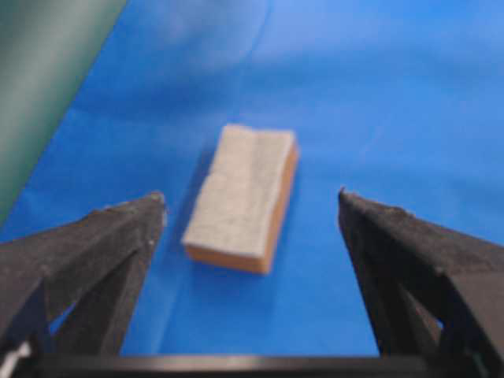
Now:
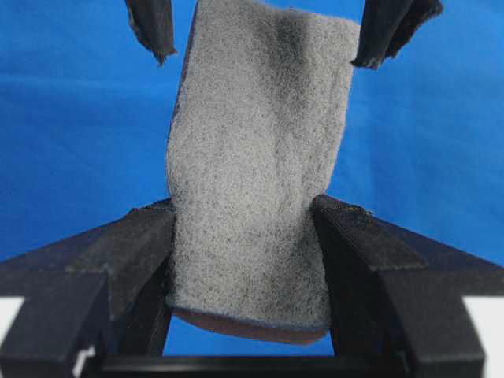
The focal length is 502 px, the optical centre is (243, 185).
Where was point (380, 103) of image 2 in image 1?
out of view
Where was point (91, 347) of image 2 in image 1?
on the gripper
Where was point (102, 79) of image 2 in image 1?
[329, 145]
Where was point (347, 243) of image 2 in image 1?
on the gripper
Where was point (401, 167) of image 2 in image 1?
out of view
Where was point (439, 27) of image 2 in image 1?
out of view
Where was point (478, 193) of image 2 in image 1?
out of view
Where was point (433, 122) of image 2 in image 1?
out of view
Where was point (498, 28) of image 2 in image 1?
out of view
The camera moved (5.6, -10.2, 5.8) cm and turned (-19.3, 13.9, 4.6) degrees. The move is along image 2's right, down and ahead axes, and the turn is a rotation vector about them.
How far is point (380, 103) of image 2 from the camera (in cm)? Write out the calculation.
Match in image 1: out of view, so can't triangulate
Depth by eye ≈ 32.5 cm
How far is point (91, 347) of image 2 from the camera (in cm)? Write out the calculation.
Match in image 1: it moves with the camera, so can't triangulate
Depth by eye ≈ 7.7 cm
